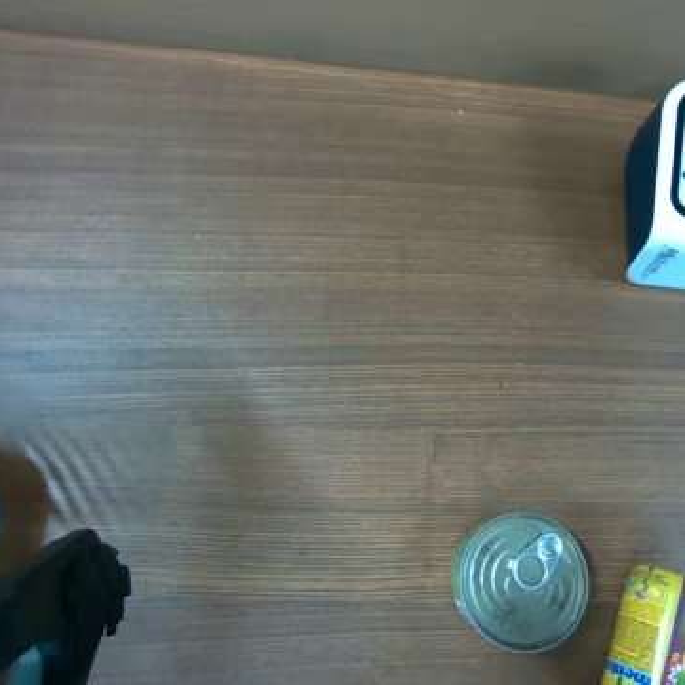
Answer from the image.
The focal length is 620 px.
How far to go forward till I'm level with the can near (520, 571) (inches)? About 7.4 inches
The can near (520, 571) sideways from the fingers: how far (inches)? 2.2 inches to the right
